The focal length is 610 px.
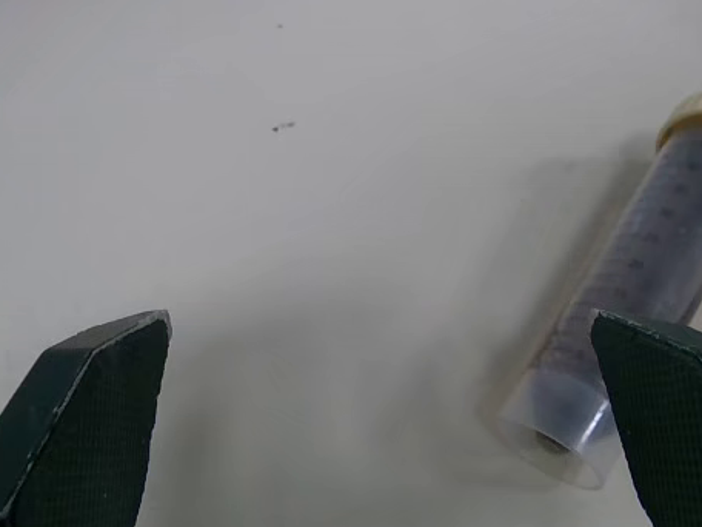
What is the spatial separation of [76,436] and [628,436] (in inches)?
3.04

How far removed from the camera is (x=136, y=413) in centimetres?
8.4

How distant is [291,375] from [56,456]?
11.2 cm

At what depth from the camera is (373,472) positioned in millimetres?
152

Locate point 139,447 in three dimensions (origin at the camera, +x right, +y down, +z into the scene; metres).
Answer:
(-0.030, 0.026, 0.084)

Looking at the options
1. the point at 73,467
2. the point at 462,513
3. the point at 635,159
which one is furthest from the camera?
the point at 635,159

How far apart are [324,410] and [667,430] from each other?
0.10m

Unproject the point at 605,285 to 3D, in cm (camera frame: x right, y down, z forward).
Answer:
(6.2, 0.6, 15.2)

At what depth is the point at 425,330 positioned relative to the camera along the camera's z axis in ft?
0.58

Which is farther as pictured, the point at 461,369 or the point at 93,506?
the point at 461,369

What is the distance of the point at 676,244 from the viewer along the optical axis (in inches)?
6.06

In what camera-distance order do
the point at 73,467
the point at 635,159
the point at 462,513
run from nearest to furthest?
the point at 73,467
the point at 462,513
the point at 635,159

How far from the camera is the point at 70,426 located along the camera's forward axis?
64 millimetres

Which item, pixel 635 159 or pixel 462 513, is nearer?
pixel 462 513

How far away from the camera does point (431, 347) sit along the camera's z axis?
17.2 centimetres

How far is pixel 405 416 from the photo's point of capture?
0.16m

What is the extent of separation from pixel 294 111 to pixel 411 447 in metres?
0.16

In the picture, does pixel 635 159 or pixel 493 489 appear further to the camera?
pixel 635 159

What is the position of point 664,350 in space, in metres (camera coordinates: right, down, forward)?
(0.041, 0.012, 0.082)

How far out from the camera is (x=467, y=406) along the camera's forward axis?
160 millimetres

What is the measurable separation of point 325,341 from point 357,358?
0.45 inches

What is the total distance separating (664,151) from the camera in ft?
0.58
